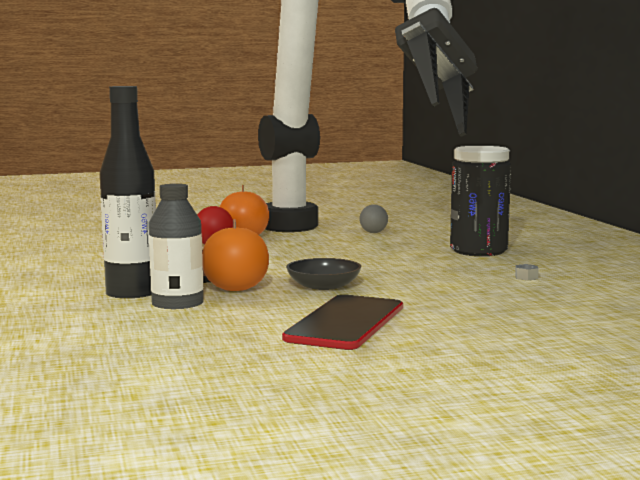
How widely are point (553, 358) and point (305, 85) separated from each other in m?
0.672

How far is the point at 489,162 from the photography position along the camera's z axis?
1225mm

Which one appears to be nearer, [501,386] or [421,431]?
[421,431]

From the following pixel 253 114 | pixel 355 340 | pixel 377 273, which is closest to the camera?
pixel 355 340

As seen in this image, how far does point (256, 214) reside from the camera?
1.340 metres

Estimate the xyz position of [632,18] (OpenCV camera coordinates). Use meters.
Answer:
(0.458, -0.324, 1.387)

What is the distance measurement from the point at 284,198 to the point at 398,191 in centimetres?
43.9

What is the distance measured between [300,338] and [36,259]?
1.678 feet

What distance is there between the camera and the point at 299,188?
1427 millimetres

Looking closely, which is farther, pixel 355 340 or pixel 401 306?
pixel 401 306

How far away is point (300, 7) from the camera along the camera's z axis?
1330 millimetres

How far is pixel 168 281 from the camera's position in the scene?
100.0 cm

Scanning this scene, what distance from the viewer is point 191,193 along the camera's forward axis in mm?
1799

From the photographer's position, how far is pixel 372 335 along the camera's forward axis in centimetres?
91.2

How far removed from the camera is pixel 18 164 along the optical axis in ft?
12.418

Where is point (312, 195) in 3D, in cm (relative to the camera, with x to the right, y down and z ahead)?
(-1.4, -8.3, 176.9)

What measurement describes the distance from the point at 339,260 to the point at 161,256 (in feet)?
0.766
